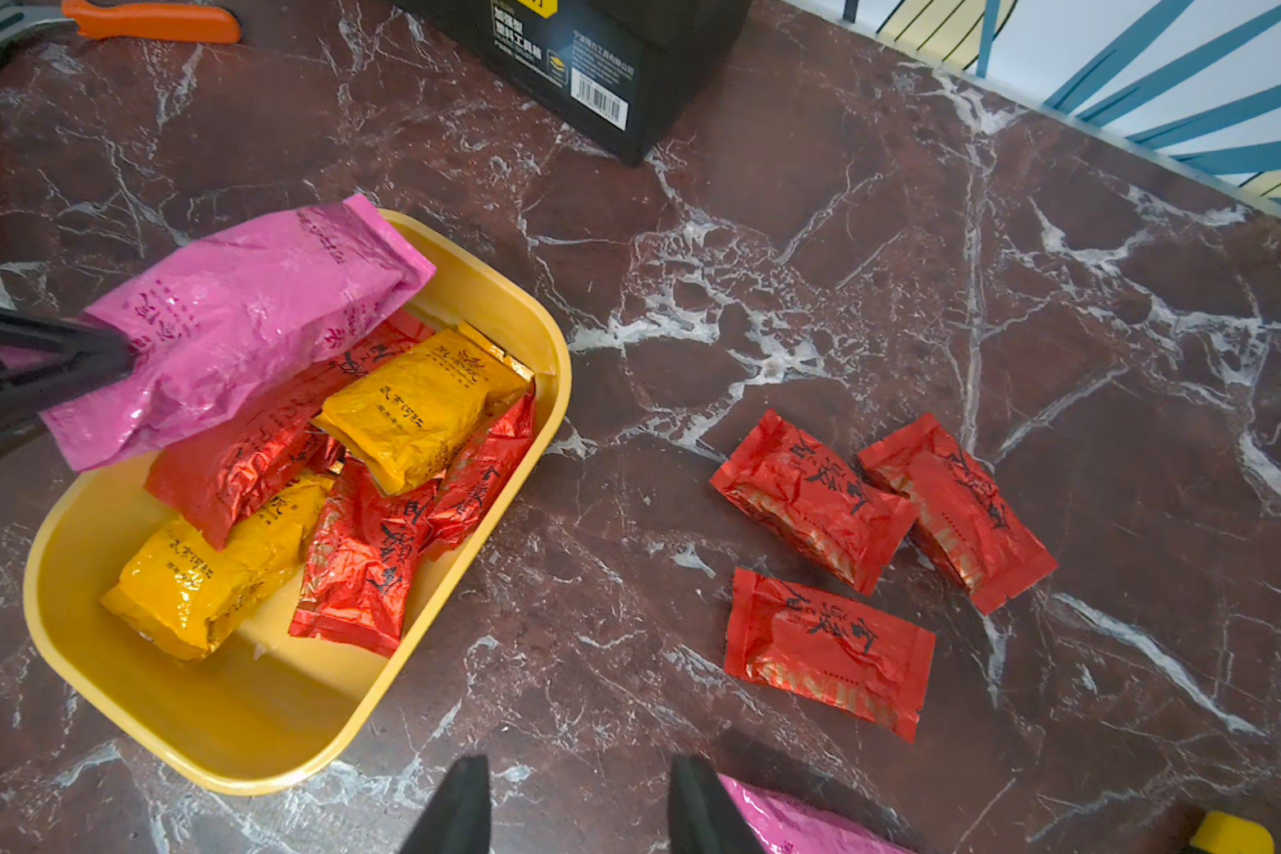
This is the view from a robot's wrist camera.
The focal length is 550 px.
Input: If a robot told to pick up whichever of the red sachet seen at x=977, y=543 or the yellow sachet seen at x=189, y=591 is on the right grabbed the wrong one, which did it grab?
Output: the yellow sachet
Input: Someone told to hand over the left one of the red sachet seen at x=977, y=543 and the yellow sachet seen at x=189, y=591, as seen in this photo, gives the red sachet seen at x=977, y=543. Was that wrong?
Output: yes
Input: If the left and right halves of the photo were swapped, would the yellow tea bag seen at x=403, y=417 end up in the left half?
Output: no
